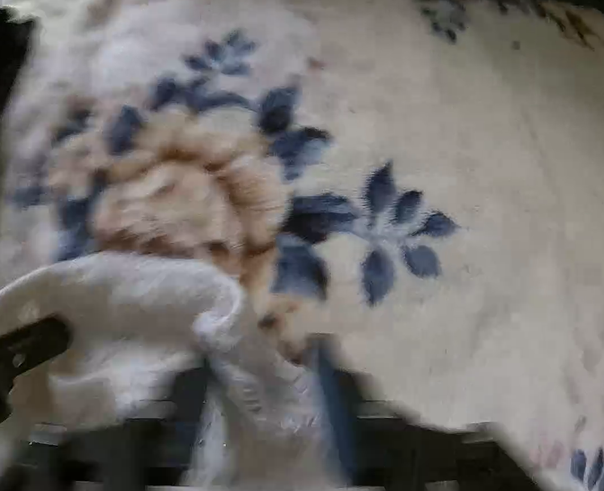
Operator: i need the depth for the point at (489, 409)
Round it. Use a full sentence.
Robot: The point at (489, 409) has a depth from the camera of 6in.
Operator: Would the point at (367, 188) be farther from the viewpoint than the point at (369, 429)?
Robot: yes
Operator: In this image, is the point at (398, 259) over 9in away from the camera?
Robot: no
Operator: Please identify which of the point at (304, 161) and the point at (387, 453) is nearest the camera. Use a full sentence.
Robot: The point at (304, 161) and the point at (387, 453) differ in depth, and the closer of them is the point at (387, 453).
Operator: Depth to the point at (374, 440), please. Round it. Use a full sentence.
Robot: From the look of it, the point at (374, 440) is 3in from the camera.
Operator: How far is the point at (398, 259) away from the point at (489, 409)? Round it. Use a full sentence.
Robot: Going straight from the point at (398, 259) to the point at (489, 409) covers 4in.
